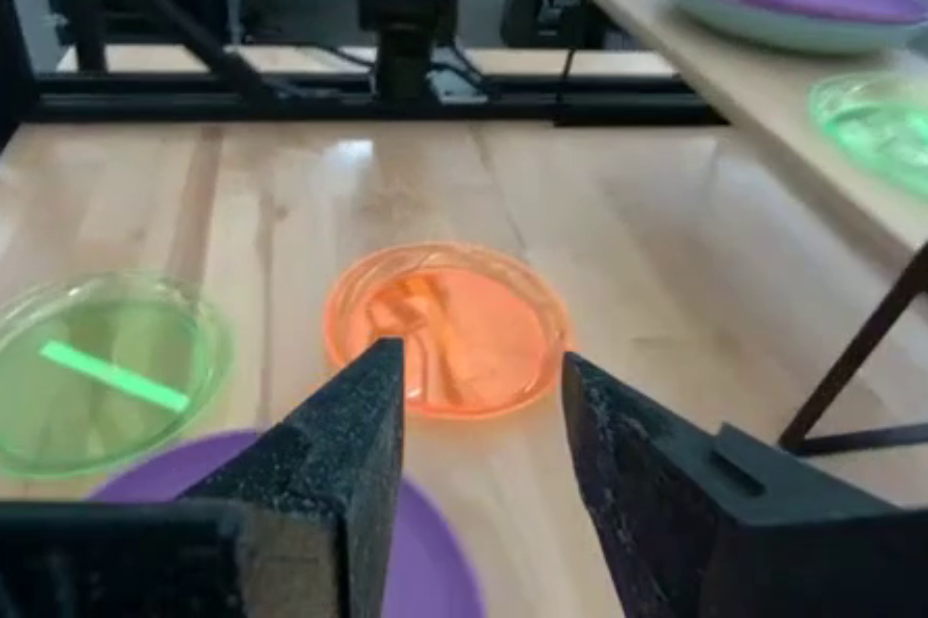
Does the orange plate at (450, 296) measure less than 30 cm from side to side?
Yep.
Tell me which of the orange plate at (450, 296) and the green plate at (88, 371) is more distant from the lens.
The orange plate.
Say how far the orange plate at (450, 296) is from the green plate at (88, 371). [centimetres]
22.7 cm.
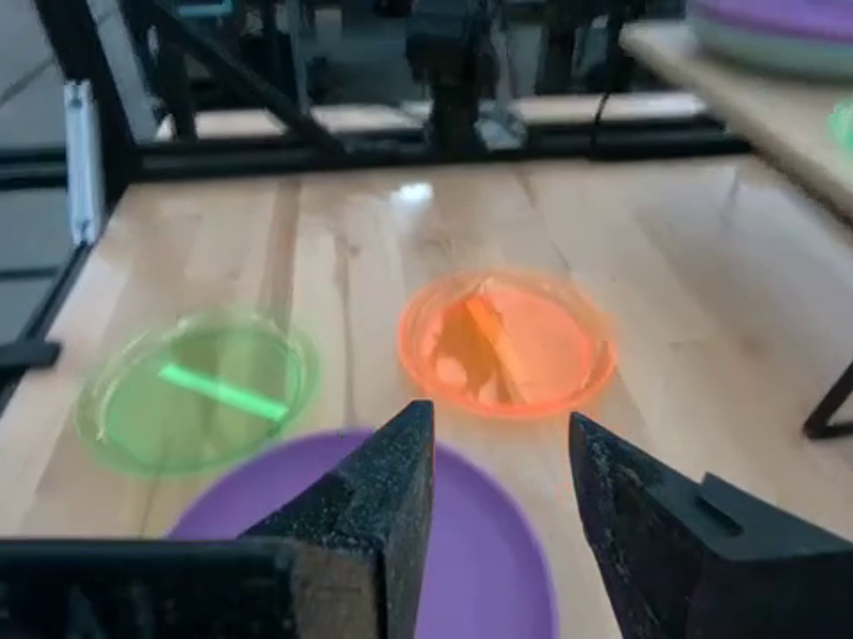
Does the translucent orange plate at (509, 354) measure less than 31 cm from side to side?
Yep.
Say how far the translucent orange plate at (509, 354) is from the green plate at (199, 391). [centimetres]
21.3 cm.
